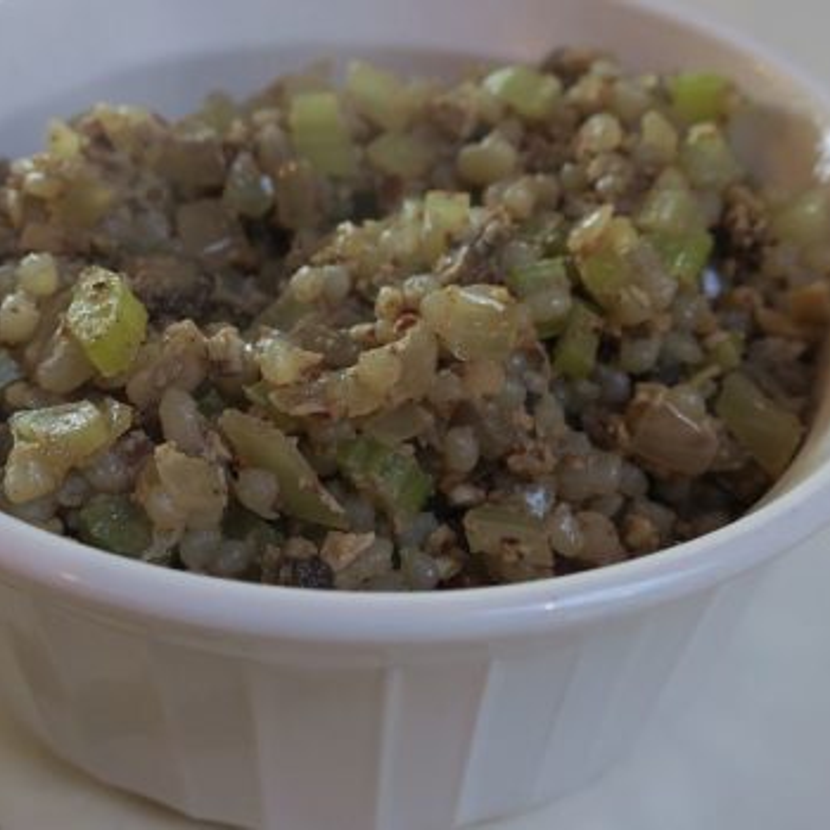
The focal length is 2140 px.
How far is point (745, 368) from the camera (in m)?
0.27
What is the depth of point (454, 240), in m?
0.26
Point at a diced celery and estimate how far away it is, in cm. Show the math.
Position in the image: (281, 468)
Endpoints: (226, 411), (342, 527)
Span in pixels = sqrt((342 - 226)**2 + (527 - 411)**2) = 164 px
Physical span ~ 1.8 cm
Depth = focal length * physical span / span in pixels = 2140 * 1.8 / 164 = 23.5 cm
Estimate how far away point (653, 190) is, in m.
0.28
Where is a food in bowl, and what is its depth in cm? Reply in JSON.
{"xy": [375, 328], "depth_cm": 24.3}
